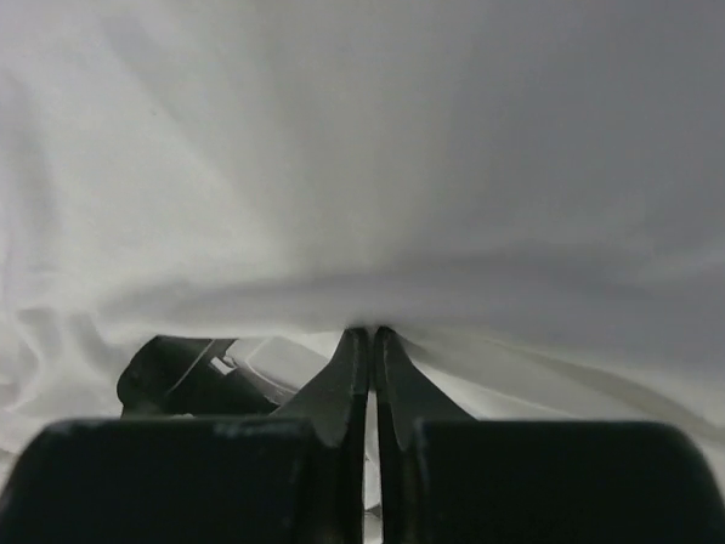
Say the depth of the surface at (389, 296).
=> Approx. 5.1 in.
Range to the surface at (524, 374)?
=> Approx. 5.3 in.
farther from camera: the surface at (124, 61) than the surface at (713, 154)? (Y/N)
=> Y.
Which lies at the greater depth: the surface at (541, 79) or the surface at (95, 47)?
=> The surface at (95, 47).
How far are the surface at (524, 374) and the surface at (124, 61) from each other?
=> Approx. 5.1 in.
